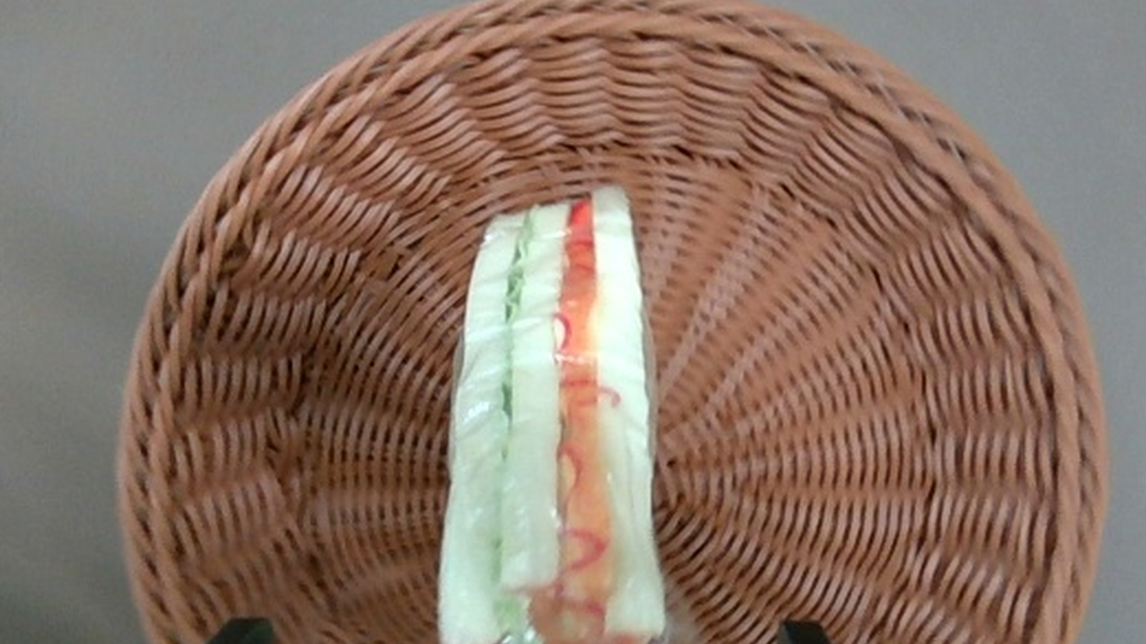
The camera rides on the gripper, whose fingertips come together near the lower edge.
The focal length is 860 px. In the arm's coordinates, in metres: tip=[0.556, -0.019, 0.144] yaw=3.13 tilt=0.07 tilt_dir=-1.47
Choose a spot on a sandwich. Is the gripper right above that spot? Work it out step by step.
Sandwich: pixel (557, 438)
Where the gripper would land: (539, 593)
Gap right in the picture: about 0.004 m
Gap up in the picture: about 0.029 m
Picture right, in the arm's axes = (cos(yaw), sin(yaw)) = (cos(3.13), sin(3.13)) = (-1.000, 0.012)
Picture up, in the arm's axes = (-sin(yaw), cos(yaw)) = (-0.012, -1.000)
Move = gap right * picture right + gap up * picture up = 0.004 * (-1.000, 0.012) + 0.029 * (-0.012, -1.000) = (-0.004, -0.029) m
New position = tip + move = (0.556, -0.019) + (-0.004, -0.029) = (0.552, -0.048) m
Length of the move = sqrt((-0.004)^2 + (-0.029)^2) = 0.029 m
Lined up (within 0.02 m)? 0.029 >= 0.02, so no
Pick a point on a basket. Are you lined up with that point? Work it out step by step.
Basket: pixel (328, 260)
Where the gripper would land: (539, 593)
Gap right in the picture: about -0.074 m
Gap up in the picture: about 0.074 m
Picture right, in the arm's axes = (cos(yaw), sin(yaw)) = (cos(3.13), sin(3.13)) = (-1.000, 0.012)
Picture up, in the arm's axes = (-sin(yaw), cos(yaw)) = (-0.012, -1.000)
Move = gap right * picture right + gap up * picture up = -0.074 * (-1.000, 0.012) + 0.074 * (-0.012, -1.000) = (0.073, -0.075) m
New position = tip + move = (0.556, -0.019) + (0.073, -0.075) = (0.629, -0.094) m
Length of the move = sqrt(0.073^2 + (-0.075)^2) = 0.105 m
Lined up (within 0.02 m)? 0.105 >= 0.02, so no
